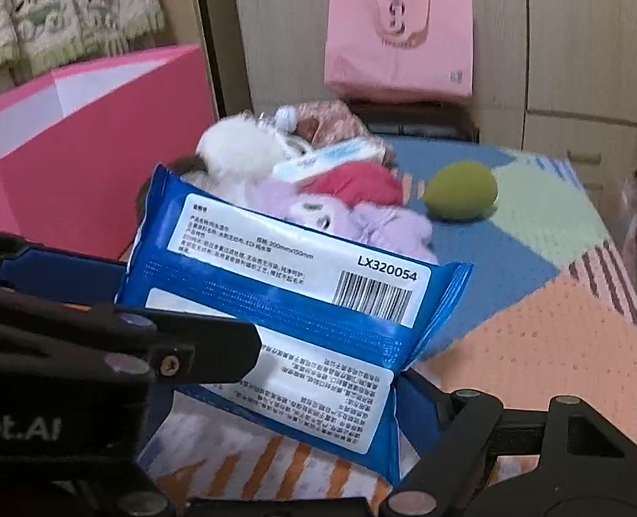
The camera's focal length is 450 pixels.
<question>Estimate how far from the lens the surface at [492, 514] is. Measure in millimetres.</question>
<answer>roughly 52 mm</answer>
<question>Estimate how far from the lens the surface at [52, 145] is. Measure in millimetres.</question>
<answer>roughly 224 mm</answer>
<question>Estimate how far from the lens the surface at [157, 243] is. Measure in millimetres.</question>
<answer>roughly 158 mm</answer>
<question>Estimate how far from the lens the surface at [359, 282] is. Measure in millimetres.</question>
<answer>roughly 138 mm</answer>
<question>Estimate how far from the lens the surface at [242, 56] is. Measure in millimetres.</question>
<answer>roughly 1179 mm</answer>
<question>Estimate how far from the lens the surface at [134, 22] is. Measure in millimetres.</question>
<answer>roughly 1015 mm</answer>
